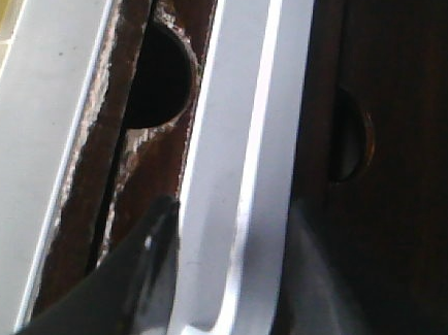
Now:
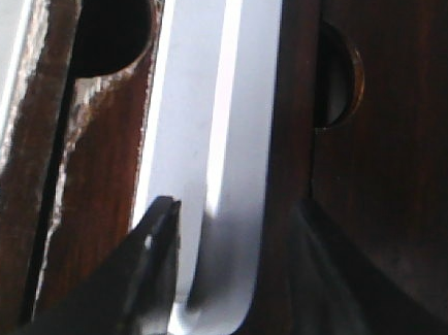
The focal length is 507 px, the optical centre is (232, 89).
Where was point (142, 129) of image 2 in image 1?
[180, 176]
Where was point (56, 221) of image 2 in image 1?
[104, 252]
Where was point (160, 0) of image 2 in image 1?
[200, 65]
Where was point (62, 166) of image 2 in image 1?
[112, 204]
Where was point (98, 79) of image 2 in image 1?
[145, 131]
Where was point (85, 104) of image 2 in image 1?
[133, 152]
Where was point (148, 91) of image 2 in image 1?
[186, 142]
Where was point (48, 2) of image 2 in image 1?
[109, 64]
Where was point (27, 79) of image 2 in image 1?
[88, 129]
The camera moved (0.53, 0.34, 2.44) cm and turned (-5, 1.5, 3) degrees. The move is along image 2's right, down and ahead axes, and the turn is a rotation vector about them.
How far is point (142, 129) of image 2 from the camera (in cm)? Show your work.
Same point in image 1: (180, 176)
Lens distortion: small
Without the rotation = (180, 176) rotated by (5, -1.5, -3) degrees = (171, 134)
Disparity in x = 171 - 142 = 29 px
Pixels from centre = 171 - 232 = -61 px
Depth = (focal length · move right - pixels from centre · move ahead) / disparity = (507 · 0.53 - (-61) · 2.44) / 29 = (268.71 - (-148.84)) / 29 = 417.55 / 29 = 14.4 cm
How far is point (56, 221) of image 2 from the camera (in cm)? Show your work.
Same point in image 1: (104, 252)
Lens distortion: small
Without the rotation = (104, 252) rotated by (5, -1.5, -3) degrees = (101, 212)
Disparity in x = 101 - 56 = 45 px
Pixels from centre = 101 - 232 = -131 px
Depth = (focal length · move right - pixels from centre · move ahead) / disparity = (507 · 0.53 - (-131) · 2.44) / 45 = (268.71 - (-319.64)) / 45 = 588.35 / 45 = 13.1 cm
